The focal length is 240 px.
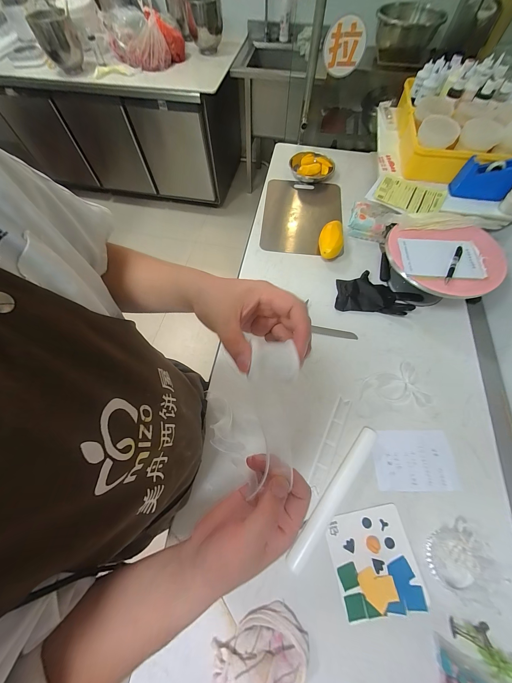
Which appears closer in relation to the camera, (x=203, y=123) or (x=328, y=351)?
(x=328, y=351)

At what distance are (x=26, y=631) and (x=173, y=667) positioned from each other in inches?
17.50

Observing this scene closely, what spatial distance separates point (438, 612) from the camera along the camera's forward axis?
0.45m

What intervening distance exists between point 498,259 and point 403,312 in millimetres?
259

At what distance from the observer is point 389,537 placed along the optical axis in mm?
504

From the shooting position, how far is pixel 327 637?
0.44 m

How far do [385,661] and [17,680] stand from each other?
58.6 centimetres

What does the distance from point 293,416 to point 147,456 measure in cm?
39.6

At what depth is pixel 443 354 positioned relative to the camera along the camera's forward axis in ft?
2.21

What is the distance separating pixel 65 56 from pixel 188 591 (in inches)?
109.59

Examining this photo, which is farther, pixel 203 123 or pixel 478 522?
pixel 203 123

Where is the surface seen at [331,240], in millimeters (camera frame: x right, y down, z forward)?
(244, -326, 768)

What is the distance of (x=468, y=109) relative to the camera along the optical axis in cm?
74.9

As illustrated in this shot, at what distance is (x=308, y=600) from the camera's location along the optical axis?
18.13 inches

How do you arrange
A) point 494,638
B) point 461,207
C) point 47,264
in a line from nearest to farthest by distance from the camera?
point 47,264
point 494,638
point 461,207

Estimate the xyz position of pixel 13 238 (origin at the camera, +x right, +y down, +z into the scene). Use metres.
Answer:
(-0.185, -0.078, 0.181)

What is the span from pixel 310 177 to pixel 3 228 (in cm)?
108.4

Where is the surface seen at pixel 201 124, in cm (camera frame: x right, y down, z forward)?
(-38.2, -153.0, 168.2)

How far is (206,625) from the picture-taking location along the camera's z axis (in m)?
0.45

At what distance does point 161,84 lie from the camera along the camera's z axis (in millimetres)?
1582

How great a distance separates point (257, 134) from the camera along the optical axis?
2119 millimetres

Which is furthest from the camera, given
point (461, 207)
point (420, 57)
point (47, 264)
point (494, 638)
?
point (420, 57)

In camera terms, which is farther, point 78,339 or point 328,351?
point 328,351
